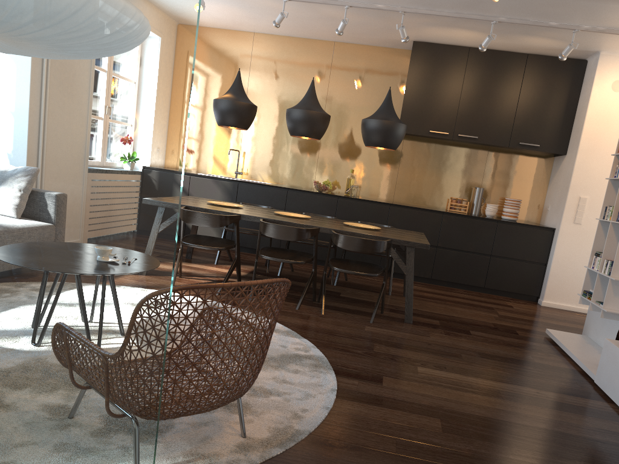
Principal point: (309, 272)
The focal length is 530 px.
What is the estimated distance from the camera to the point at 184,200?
5095 mm

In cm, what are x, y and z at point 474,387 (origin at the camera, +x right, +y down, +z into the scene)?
(99, 69, 318)

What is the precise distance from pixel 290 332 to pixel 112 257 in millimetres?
2787

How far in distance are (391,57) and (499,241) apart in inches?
106

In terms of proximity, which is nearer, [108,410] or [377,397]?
[108,410]

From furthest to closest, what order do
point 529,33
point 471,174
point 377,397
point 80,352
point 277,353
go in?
point 471,174
point 529,33
point 277,353
point 377,397
point 80,352

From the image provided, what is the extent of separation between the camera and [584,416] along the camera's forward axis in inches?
117

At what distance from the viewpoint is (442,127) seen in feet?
20.9

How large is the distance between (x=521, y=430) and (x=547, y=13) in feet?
12.7

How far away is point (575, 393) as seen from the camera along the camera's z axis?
11.0ft

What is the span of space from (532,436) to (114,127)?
2.47m

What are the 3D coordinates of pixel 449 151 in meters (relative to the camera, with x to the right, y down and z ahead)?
(1.79, -1.54, 6.84)

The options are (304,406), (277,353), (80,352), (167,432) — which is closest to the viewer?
(80,352)

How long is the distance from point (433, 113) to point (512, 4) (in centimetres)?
177

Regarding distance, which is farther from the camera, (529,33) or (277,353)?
(529,33)

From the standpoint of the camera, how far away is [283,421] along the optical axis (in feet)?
7.81

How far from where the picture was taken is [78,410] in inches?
40.1

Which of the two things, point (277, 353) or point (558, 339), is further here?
point (558, 339)

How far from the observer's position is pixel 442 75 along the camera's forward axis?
20.6ft

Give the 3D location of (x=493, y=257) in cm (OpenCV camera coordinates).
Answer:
(216, -17, 628)

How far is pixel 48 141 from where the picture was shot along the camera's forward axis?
3.09ft

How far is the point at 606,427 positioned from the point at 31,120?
3.05 metres

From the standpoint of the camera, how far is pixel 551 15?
4.79 meters
